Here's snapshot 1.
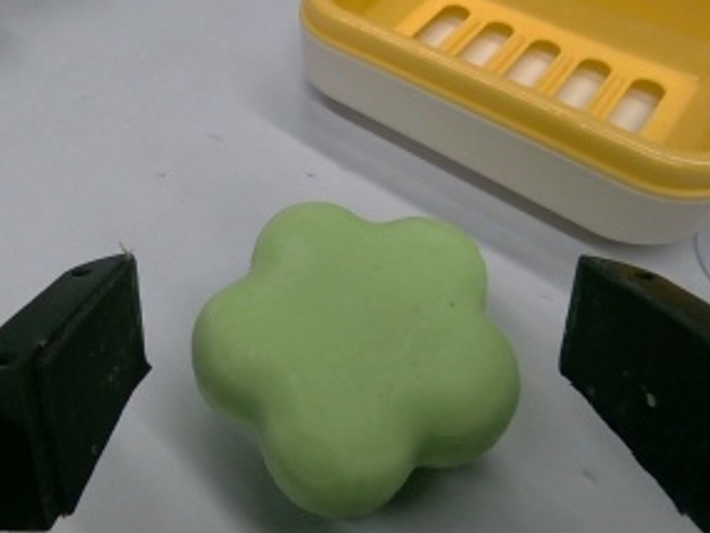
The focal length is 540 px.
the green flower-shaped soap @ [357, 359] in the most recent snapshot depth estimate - 9.9 centimetres
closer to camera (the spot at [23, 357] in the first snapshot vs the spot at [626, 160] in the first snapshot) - The spot at [23, 357] in the first snapshot
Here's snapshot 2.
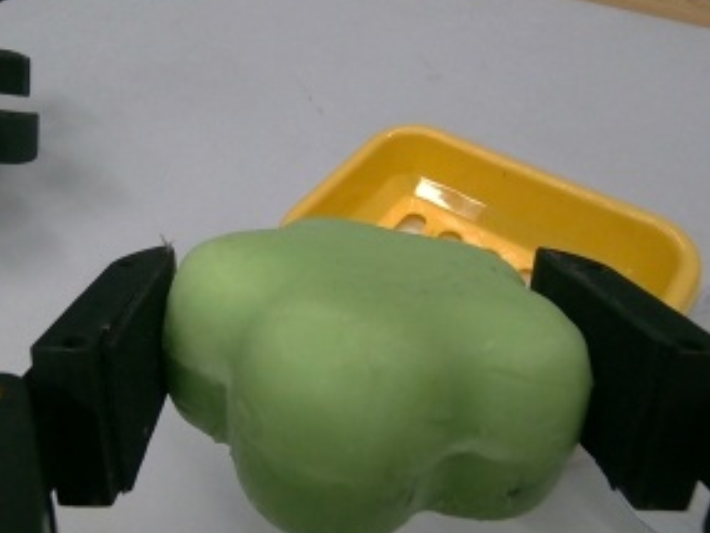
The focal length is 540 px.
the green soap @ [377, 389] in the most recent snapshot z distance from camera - 6.3 centimetres
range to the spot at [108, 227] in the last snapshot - 25.6 centimetres
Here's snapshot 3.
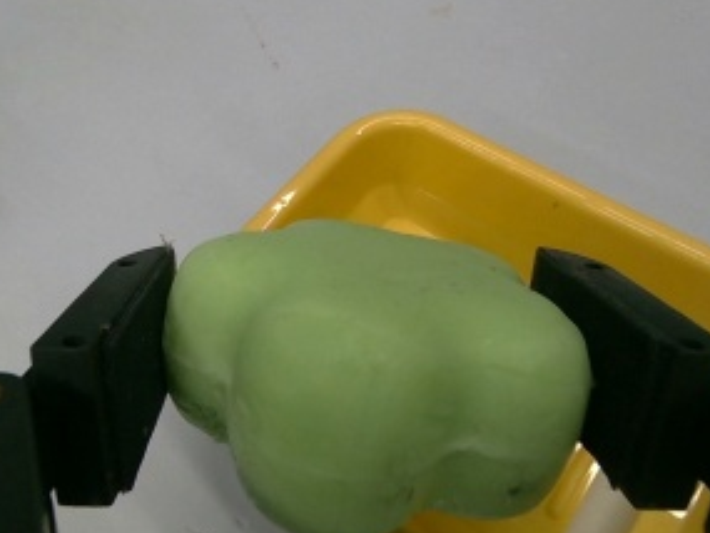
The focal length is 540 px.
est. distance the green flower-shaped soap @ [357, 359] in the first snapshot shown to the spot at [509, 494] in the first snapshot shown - 5.2 centimetres
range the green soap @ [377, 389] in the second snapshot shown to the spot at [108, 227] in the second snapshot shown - 23.1 centimetres
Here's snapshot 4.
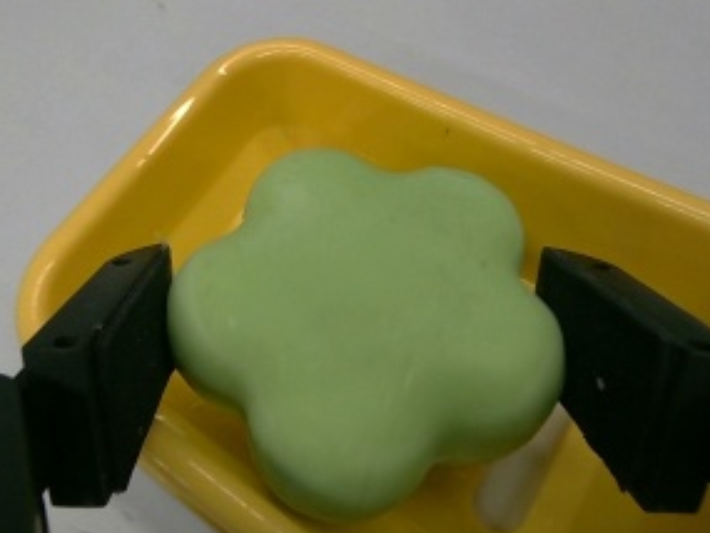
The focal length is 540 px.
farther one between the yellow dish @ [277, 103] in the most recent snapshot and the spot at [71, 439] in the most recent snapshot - The yellow dish @ [277, 103] in the most recent snapshot
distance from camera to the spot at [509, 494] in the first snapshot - 12.1 centimetres
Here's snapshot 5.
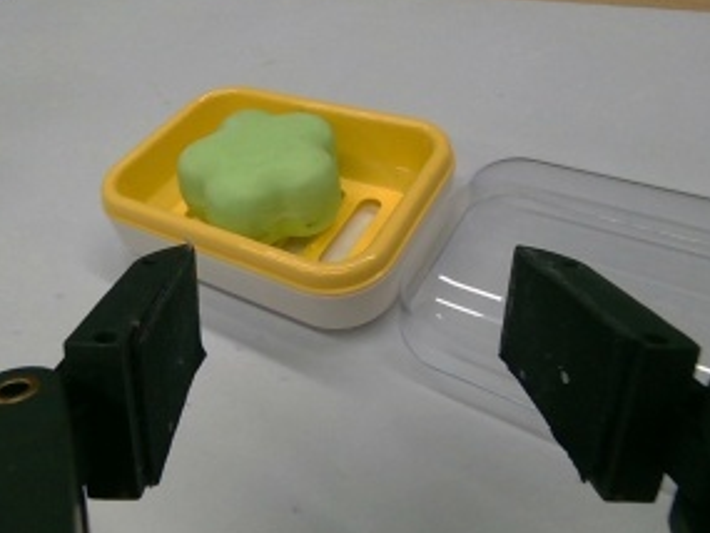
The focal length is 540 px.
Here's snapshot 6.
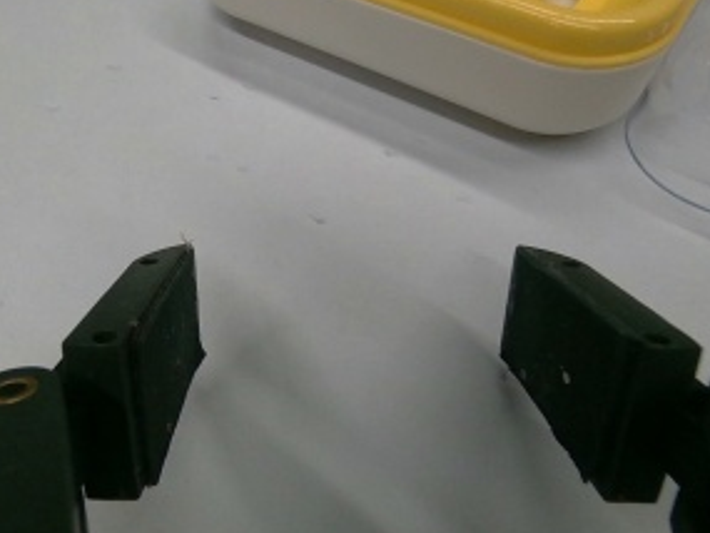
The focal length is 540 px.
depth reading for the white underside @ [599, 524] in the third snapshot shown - 12.2 centimetres
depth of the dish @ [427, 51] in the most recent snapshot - 13.0 centimetres
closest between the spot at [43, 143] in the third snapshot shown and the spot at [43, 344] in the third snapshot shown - The spot at [43, 344] in the third snapshot shown
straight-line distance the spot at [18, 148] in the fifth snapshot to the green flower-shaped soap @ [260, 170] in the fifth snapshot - 20.7 centimetres
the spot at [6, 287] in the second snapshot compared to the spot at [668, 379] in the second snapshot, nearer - The spot at [668, 379] in the second snapshot
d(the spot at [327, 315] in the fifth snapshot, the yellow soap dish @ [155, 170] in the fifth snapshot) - 11.1 centimetres
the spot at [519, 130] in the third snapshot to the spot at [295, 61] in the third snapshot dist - 8.9 centimetres
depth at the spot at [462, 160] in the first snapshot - 16.0 centimetres
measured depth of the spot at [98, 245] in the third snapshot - 17.2 centimetres
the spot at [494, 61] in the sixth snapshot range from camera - 12.2 centimetres
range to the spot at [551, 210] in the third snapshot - 13.2 centimetres
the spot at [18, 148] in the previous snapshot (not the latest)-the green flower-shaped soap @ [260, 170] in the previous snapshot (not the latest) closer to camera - The green flower-shaped soap @ [260, 170] in the previous snapshot (not the latest)
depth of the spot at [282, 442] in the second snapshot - 6.3 centimetres
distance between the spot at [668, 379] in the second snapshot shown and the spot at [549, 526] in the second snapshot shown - 12.1 centimetres
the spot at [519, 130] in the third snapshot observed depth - 18.6 centimetres
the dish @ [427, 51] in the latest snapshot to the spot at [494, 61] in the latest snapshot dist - 1.7 centimetres
